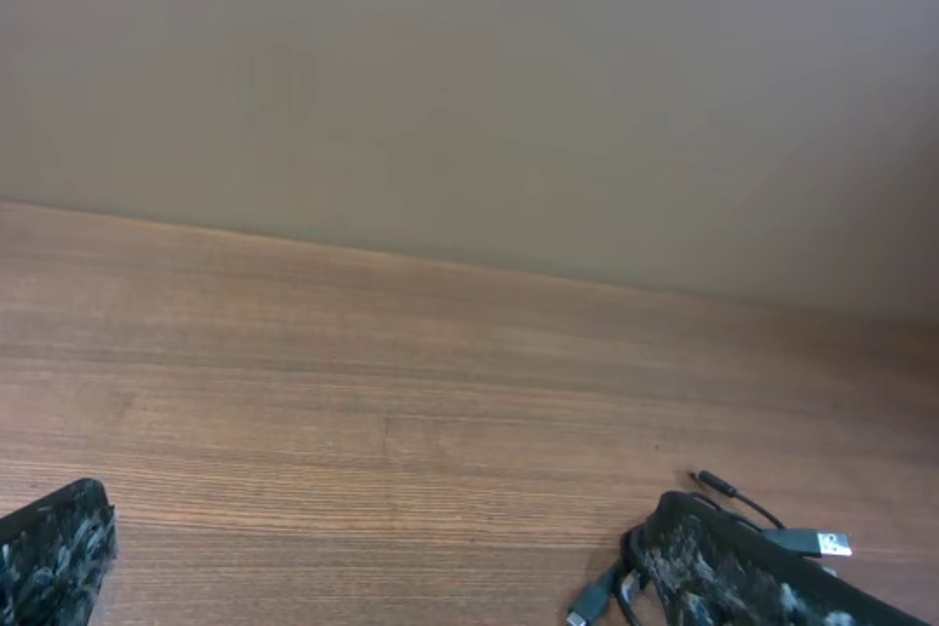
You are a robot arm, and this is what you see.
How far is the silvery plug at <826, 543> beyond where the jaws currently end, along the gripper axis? 15.3 cm
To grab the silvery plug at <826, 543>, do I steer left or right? right
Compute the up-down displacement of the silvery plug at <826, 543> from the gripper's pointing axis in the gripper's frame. 17.9 cm down
